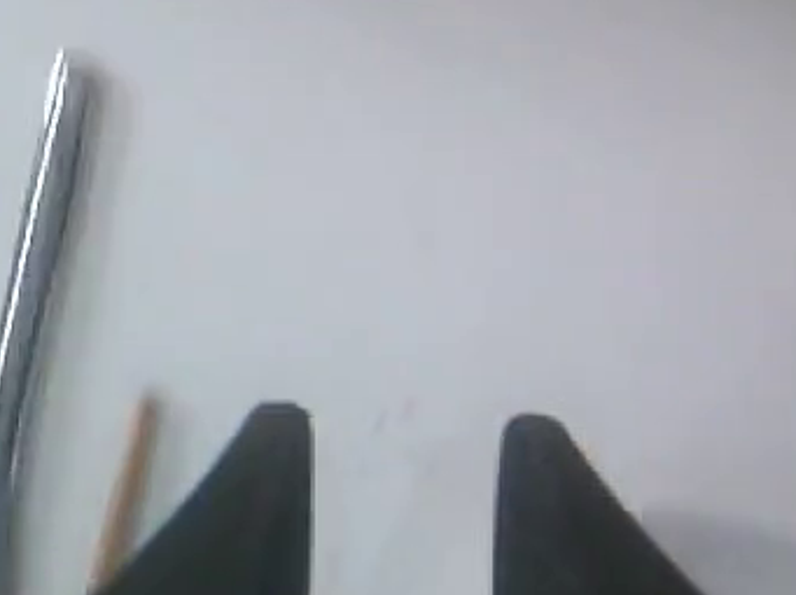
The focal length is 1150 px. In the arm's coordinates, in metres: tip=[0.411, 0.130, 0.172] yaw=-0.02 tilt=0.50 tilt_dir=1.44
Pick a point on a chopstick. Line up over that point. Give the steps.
Chopstick: at (134, 460)
Where the gripper would land: (356, 459)
Error right in the picture ~ -0.055 m
Error up in the picture ~ -0.001 m
Picture right, in the arm's axes = (cos(yaw), sin(yaw)) = (cos(-0.02), sin(-0.02)) = (1.000, -0.020)
Picture up, in the arm's axes = (-sin(yaw), cos(yaw)) = (0.020, 1.000)
Move = error right * picture right + error up * picture up = -0.055 * (1.000, -0.020) + (-0.001) * (0.020, 1.000) = (-0.055, 0.000) m
New position = tip + move = (0.411, 0.130) + (-0.055, 0.000) = (0.356, 0.130) m
Distance to move = sqrt((-0.055)**2 + 0.000**2) = 0.055 m
Lined up to begin with (within 0.02 m)? 0.055 >= 0.02, so no
